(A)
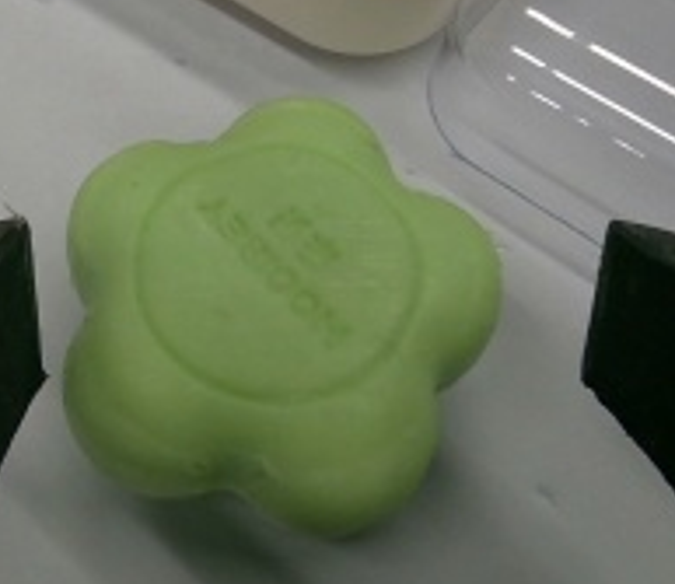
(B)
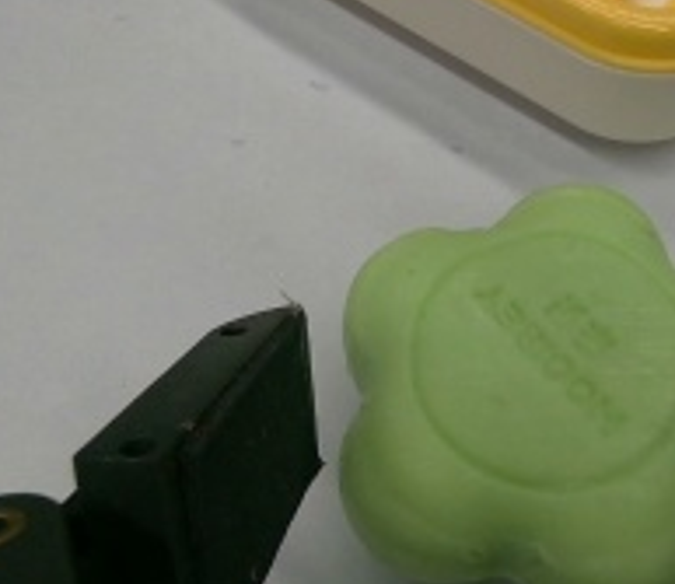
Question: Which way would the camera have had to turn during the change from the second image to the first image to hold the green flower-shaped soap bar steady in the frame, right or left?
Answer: left

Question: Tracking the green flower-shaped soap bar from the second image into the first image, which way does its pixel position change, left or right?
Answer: left

